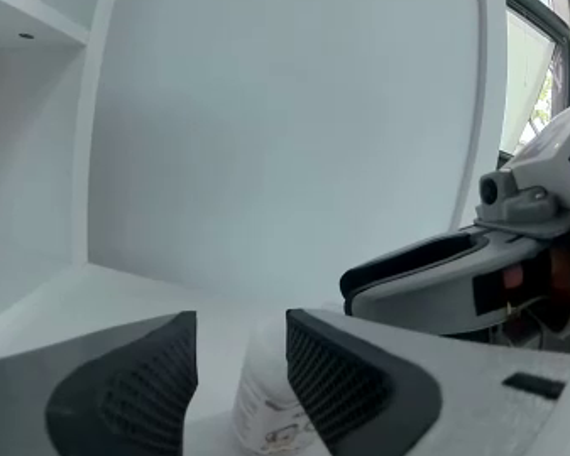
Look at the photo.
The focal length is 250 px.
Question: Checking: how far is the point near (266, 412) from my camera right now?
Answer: It's roughly 0.116 meters from the lens.

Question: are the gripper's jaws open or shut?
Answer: they're open, with a gap between the two fingers.

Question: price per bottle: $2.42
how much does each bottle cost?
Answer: each bottle costs $2.42.

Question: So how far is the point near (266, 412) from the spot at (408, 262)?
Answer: 0.135 meters

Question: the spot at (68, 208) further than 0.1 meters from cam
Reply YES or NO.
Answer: YES

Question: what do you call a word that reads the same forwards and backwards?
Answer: a palindrome

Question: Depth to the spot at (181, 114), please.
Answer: Estimated at 0.490 meters.

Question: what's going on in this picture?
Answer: a gripper with dark ridged fingers is reaching toward a white item with printing on it inside a pale shelf or cabinet, with a bit of a window at the right.

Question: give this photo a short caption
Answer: gripper reaching into a white shelf

